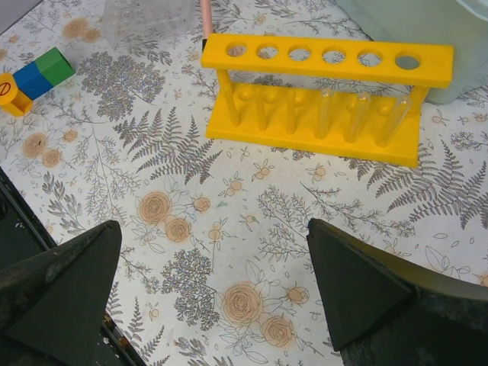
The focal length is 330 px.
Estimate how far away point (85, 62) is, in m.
0.50
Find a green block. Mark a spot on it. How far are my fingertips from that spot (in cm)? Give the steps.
Where the fingertips would meet: at (213, 227), depth ≈ 14.9 cm
Green block: at (53, 66), depth ≈ 47.4 cm
Forward = object depth - fingertip depth = 47.4 - 14.9 = 32.5 cm
Right of the fingertips ≈ -23.3 cm
Down from the fingertips ≈ -19.2 cm
Total distance = √(forward² + right² + down²) = √(32.5² + (-23.3)² + (-19.2)²) = 44.4 cm
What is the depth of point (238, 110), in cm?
39.8
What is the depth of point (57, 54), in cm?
47.6
